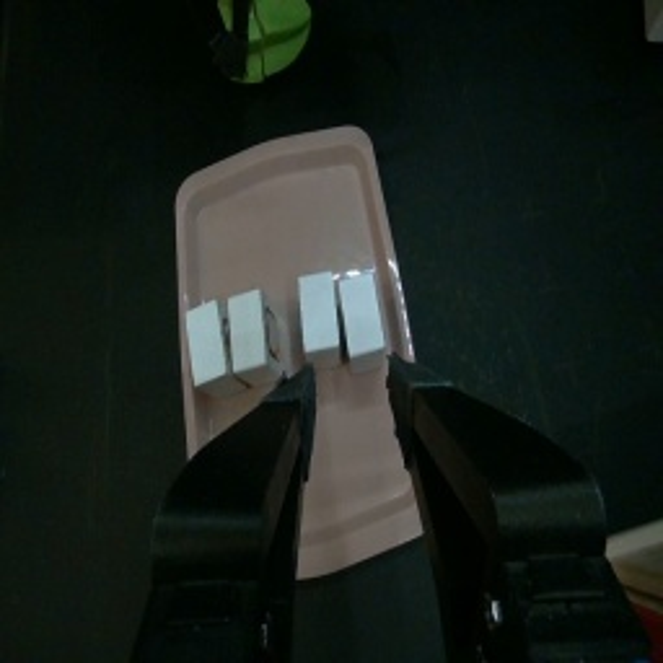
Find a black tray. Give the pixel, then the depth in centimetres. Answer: I'd need a view that shows the black tray, and this one doesn't.
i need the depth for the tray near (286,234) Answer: 29.6cm.
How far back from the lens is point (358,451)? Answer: 25.2cm.
